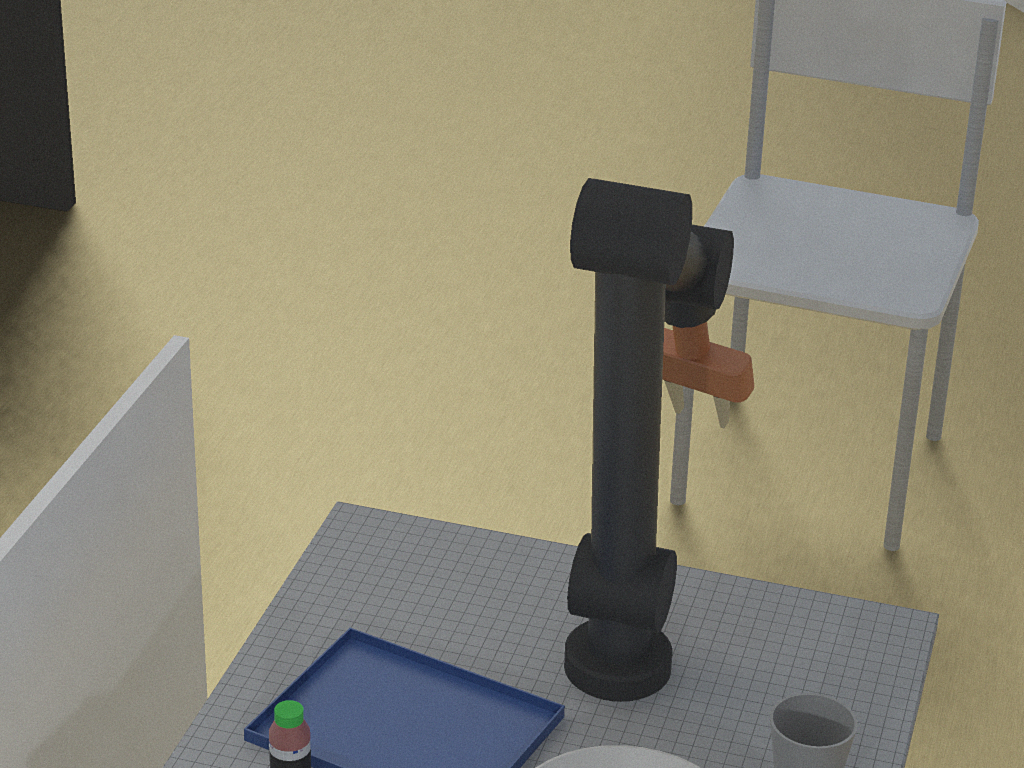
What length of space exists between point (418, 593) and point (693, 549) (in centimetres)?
130.8

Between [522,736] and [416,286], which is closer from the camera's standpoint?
[522,736]

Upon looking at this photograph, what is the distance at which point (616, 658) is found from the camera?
2.634 metres

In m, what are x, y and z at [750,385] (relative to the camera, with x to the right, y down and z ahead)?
(0.282, 0.002, 2.814)

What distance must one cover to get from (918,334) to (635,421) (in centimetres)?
149.2

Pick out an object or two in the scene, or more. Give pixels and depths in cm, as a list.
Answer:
- tray (408,711): 260.8 cm

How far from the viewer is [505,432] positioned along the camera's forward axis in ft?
14.277

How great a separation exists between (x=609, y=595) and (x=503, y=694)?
0.562ft

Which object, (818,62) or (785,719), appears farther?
(818,62)

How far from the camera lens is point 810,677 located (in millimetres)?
2684

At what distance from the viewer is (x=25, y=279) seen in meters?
4.810

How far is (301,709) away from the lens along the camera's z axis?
96.90 inches

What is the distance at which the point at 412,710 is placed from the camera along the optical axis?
260.9 cm

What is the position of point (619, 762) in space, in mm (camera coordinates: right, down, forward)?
(113, 398, 2499)

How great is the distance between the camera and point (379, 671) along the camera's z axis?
2668 millimetres

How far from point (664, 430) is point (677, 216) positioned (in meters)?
2.085

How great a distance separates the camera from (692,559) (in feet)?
13.179

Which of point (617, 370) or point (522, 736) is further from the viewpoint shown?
point (522, 736)
